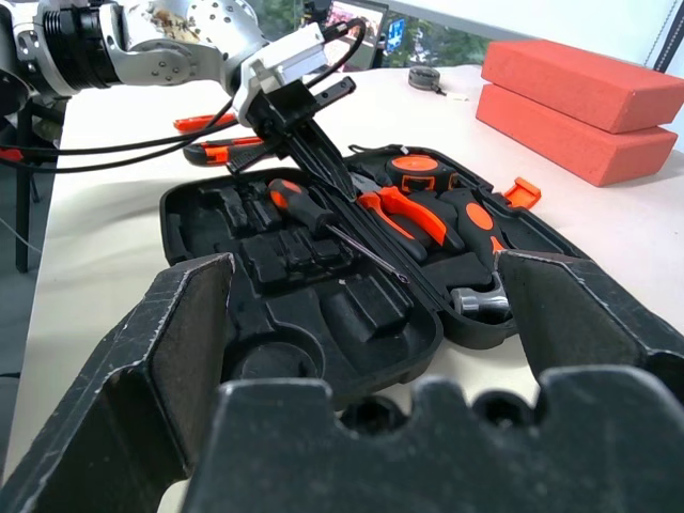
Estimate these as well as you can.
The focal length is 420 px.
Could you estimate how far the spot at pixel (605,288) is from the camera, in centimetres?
6.8cm
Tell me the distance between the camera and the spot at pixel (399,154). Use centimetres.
43.9cm
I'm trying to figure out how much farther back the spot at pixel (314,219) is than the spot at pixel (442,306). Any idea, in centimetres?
5.7cm
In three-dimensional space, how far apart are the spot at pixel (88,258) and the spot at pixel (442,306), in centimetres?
26.8cm
